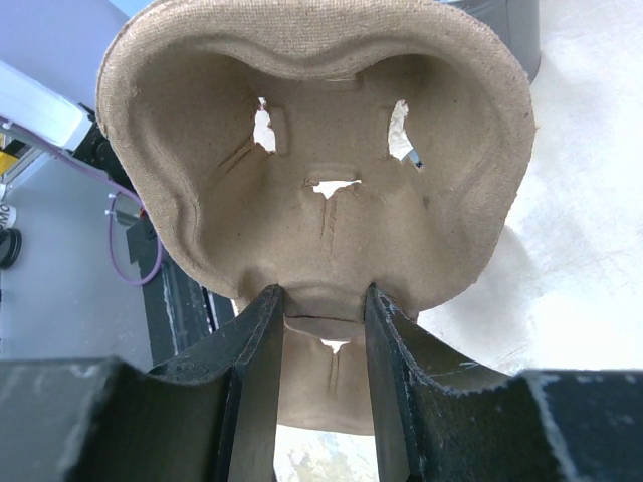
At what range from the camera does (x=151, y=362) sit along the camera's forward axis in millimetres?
560

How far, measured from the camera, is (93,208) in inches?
28.59

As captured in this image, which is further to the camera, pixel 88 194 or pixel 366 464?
pixel 88 194

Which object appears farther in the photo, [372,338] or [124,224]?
[124,224]

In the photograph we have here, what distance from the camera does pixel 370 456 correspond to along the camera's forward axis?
396 mm

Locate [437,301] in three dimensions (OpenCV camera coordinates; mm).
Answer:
(37, 19, 134)

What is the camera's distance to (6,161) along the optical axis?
0.899 m

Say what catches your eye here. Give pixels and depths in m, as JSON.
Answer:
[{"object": "pulp carrier", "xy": [322, 131], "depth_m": 0.135}]

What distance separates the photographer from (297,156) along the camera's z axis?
0.142m

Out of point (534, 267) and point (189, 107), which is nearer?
point (189, 107)

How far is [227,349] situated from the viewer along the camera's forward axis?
86mm

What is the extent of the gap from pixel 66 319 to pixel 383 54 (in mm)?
781

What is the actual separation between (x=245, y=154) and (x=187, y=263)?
41 mm

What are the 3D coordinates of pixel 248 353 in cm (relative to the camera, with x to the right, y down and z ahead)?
(-1.7, 2.3, 8.4)

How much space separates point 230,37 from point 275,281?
8.5 cm

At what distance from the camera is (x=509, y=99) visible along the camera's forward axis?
0.270 feet

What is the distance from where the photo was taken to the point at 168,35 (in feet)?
0.262

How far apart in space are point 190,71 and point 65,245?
795 mm
